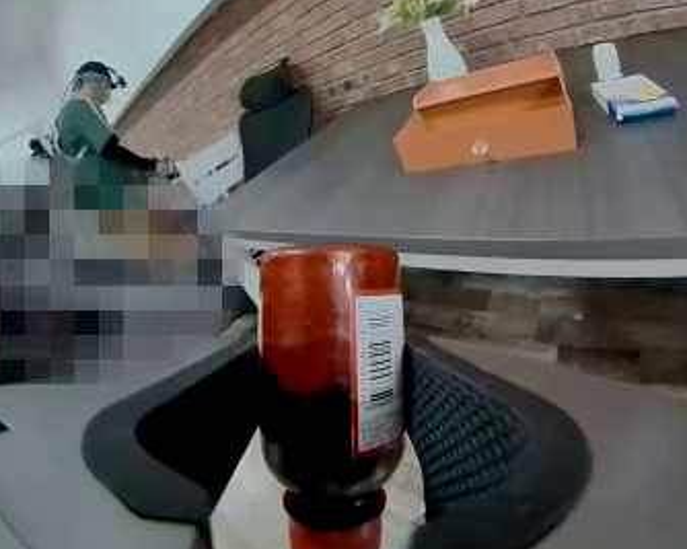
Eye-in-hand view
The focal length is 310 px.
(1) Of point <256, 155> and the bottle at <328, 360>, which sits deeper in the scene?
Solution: point <256, 155>
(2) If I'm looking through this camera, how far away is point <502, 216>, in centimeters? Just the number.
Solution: 27.7
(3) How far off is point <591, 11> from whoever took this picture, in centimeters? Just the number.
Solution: 47.5
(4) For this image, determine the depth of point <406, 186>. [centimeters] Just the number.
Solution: 40.4
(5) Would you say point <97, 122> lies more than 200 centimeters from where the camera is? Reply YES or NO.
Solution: NO
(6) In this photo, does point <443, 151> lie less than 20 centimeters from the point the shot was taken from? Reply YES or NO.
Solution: NO
